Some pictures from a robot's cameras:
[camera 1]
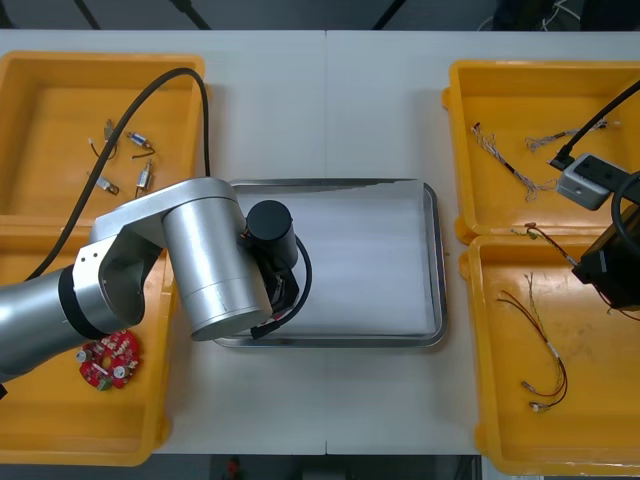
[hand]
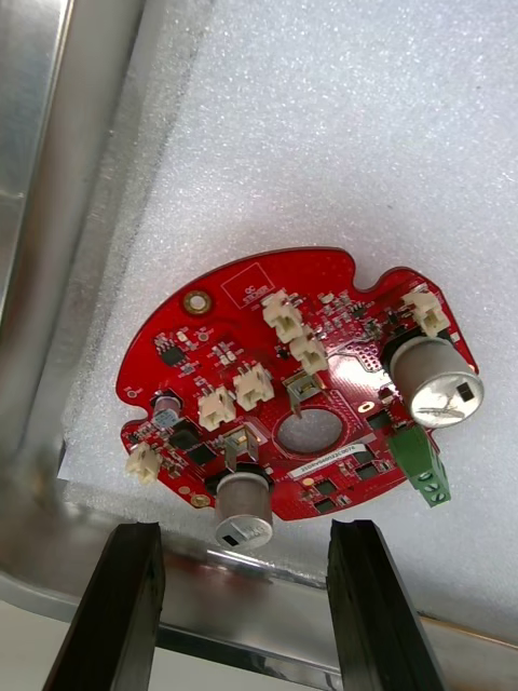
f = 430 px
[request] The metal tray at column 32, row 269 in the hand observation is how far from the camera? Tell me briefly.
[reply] Roughly 3.4 in from the viewpoint.
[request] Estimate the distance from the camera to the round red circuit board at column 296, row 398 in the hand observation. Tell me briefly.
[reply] It's roughly 4.3 in from the lens.
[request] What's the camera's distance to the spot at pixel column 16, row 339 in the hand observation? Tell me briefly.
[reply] Roughly 3.6 in from the viewpoint.
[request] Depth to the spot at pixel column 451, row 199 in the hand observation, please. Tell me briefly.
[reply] Close to 3.9 in.
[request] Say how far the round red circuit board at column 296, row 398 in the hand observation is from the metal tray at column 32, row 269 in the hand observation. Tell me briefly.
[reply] Estimated: 2.7 in.
